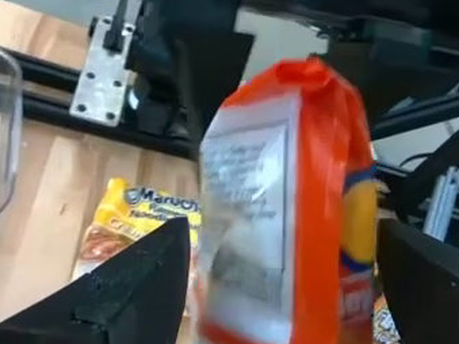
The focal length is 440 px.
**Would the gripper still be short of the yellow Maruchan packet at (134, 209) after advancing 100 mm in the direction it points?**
Yes

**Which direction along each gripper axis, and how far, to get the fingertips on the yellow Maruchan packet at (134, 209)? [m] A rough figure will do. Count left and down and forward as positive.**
[0.11, 0.12, 0.26]

